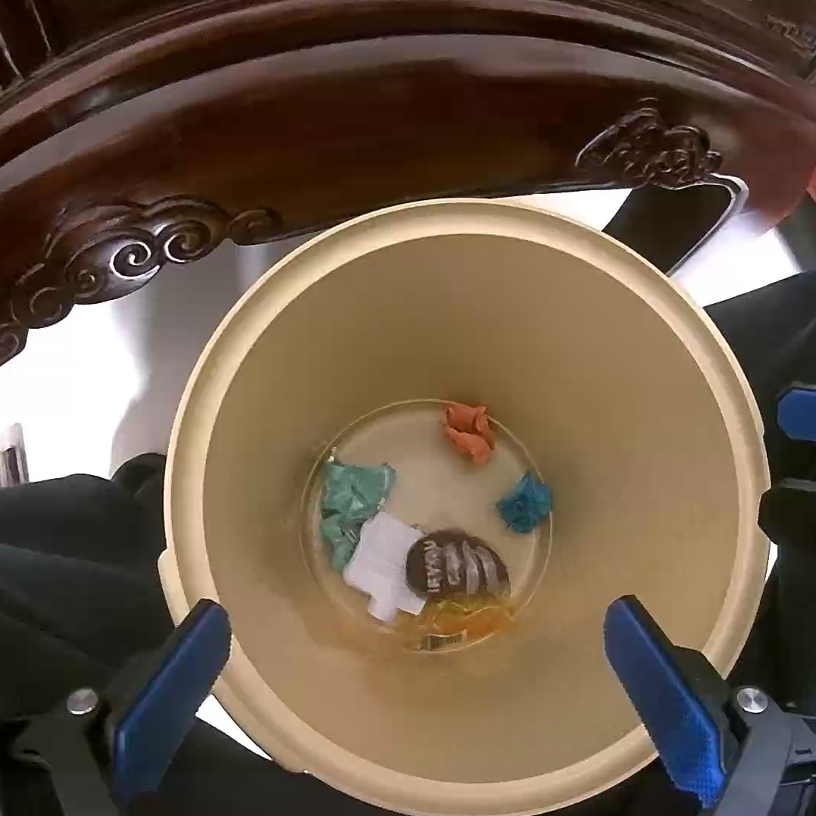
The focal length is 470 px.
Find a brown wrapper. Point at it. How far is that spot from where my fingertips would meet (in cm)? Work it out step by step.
Where the fingertips would meet: at (416, 594), depth ≈ 13.1 cm
Brown wrapper: at (457, 565), depth ≈ 38.1 cm
Forward = object depth - fingertip depth = 38.1 - 13.1 = 25.0 cm
Right of the fingertips ≈ 3.3 cm
Down from the fingertips ≈ 4.2 cm
Straight-line distance = sqrt(forward^2 + right^2 + down^2) = sqrt(25.0^2 + 3.3^2 + 4.2^2) = 25.6 cm
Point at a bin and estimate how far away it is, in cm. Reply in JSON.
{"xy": [665, 391], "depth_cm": 24.5}
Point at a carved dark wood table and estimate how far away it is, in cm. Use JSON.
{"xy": [279, 141], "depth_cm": 13.8}
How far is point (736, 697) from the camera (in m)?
0.061
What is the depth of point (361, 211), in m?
0.185
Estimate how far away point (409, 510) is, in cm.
41.1
